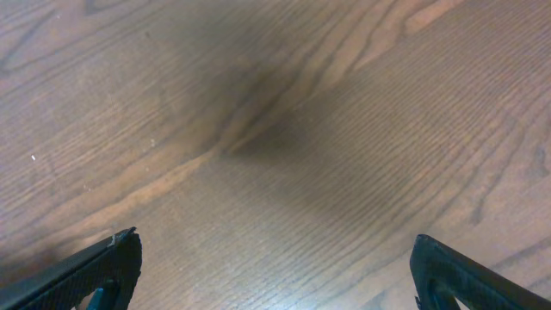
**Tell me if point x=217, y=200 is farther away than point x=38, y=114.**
no

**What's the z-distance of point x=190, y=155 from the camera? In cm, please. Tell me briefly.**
In this image, the depth of point x=190, y=155 is roughly 28.6cm.

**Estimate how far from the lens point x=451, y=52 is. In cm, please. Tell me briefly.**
The camera is separated from point x=451, y=52 by 28.6cm.

